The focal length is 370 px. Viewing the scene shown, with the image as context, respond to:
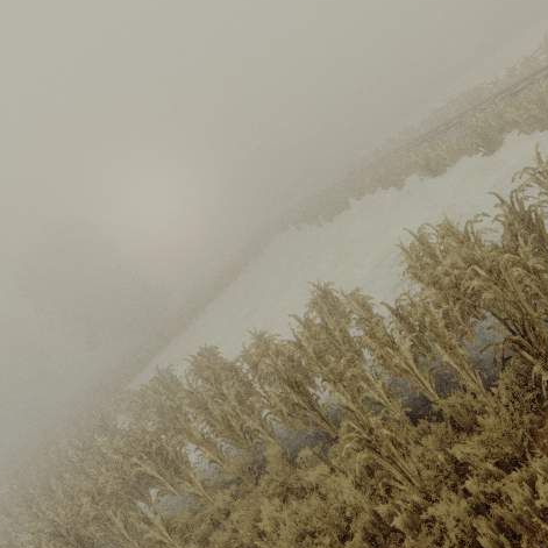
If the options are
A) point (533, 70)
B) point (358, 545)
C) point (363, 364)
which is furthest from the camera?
point (533, 70)

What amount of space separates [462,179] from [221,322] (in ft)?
61.2

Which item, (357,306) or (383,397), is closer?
(383,397)

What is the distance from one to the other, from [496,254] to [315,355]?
4957 mm

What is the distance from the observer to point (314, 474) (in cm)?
654

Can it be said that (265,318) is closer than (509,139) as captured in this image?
No

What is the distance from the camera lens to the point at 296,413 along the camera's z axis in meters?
8.39

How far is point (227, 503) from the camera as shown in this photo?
798 cm

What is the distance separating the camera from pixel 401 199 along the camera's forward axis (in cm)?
2022

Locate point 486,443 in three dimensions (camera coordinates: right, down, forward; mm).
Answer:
(2810, 2208, 4920)

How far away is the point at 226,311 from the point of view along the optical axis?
30296 millimetres

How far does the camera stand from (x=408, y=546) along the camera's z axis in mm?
4827

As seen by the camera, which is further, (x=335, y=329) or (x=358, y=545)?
(x=335, y=329)

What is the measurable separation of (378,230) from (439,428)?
13881 millimetres

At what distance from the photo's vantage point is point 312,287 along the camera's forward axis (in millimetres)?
18612

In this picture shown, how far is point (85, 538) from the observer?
30.4 ft

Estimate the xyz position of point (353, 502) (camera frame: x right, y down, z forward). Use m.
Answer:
(1.12, 3.15, 5.42)

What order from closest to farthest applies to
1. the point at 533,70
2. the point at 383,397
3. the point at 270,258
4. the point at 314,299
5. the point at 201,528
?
the point at 383,397, the point at 201,528, the point at 314,299, the point at 533,70, the point at 270,258
